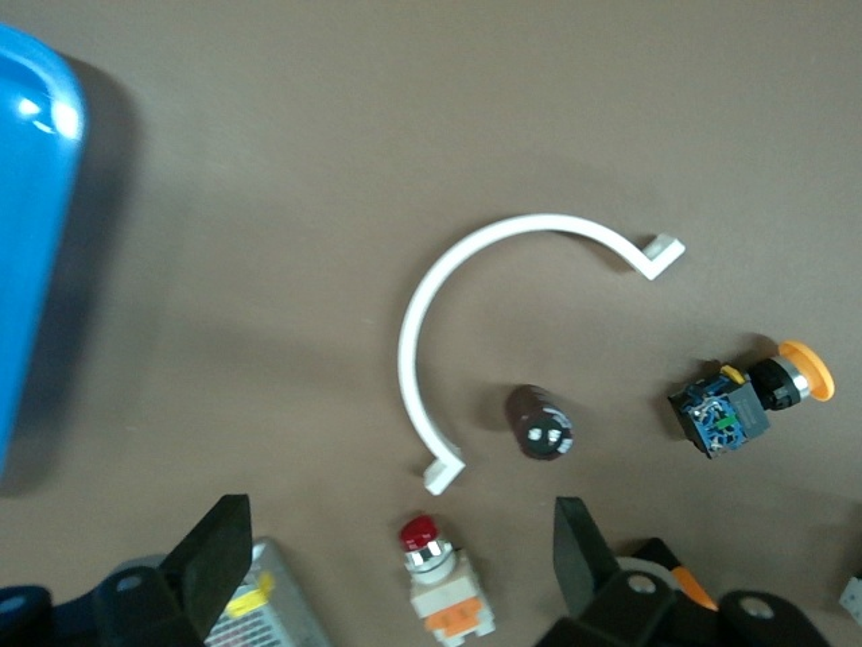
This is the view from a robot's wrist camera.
Vertical direction in the photo, the blue tray seen at (x=43, y=113) to the capacitor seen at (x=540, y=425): down.
The side of the image the blue tray seen at (x=43, y=113) must move toward to reach the capacitor is the right.
